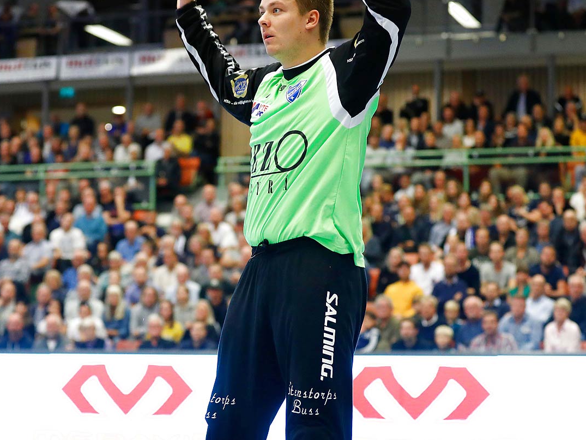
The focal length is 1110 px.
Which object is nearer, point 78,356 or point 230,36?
point 78,356

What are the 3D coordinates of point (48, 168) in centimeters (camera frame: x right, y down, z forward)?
(-438, -92, 1980)

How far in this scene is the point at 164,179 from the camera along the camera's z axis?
757 inches

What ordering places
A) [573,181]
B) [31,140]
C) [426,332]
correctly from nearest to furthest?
[426,332] < [573,181] < [31,140]

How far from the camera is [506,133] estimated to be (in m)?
18.6

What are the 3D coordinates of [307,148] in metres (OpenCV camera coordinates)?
(0.05, -0.25, 3.80)

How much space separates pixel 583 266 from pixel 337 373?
37.6 ft

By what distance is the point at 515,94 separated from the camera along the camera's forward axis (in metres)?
21.0

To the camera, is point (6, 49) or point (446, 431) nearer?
point (446, 431)

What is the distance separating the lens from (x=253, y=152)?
4024mm

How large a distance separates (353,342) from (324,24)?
115cm

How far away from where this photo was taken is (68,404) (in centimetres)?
1133

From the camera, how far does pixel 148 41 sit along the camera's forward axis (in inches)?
1016

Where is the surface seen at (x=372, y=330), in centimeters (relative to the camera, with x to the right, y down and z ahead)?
(94, 131, 1321)

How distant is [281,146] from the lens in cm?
387

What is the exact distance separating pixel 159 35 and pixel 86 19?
173 centimetres

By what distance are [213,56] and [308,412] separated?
5.13 ft

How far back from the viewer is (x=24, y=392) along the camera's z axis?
37.5ft

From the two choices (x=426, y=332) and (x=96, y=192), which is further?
(x=96, y=192)

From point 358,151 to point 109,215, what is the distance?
1488 cm

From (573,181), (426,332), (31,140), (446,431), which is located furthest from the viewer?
(31,140)

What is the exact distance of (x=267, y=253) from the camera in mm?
3810

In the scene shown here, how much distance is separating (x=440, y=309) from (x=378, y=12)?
10.5 metres
